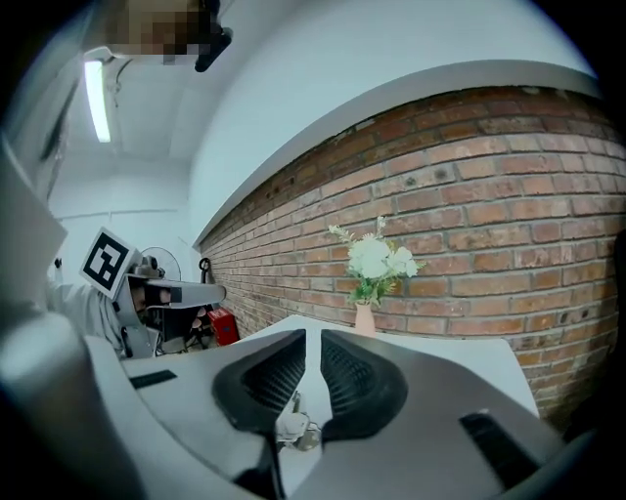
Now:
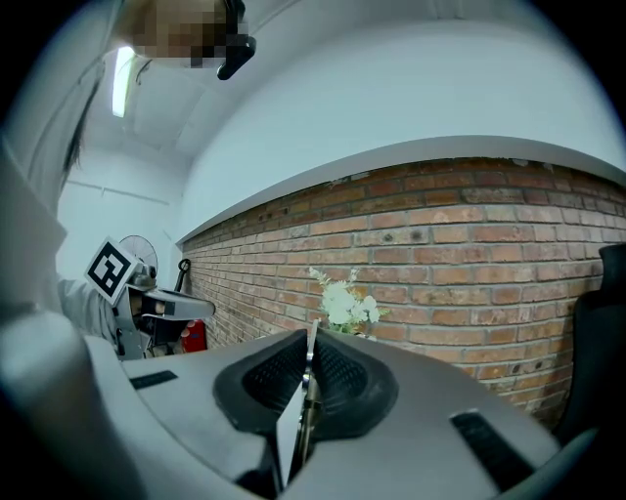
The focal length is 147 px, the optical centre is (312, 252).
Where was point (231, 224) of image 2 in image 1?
[240, 211]
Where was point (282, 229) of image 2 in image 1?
[292, 201]
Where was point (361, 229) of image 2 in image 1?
[378, 178]
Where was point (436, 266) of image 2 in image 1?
[469, 204]
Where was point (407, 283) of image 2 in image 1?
[441, 229]
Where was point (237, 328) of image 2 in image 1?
[265, 313]
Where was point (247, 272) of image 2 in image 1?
[265, 254]
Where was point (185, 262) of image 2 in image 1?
[204, 261]
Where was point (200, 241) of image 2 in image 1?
[214, 238]
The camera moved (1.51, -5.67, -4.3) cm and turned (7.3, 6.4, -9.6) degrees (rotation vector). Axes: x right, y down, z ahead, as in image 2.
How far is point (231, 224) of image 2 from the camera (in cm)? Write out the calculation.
In image 1: (240, 211)
Lens distortion: too large to triangulate
Estimated depth ≈ 99.4 cm
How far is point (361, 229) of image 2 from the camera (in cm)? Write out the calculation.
In image 1: (378, 178)
Lens distortion: too large to triangulate
Estimated depth ≈ 47.8 cm
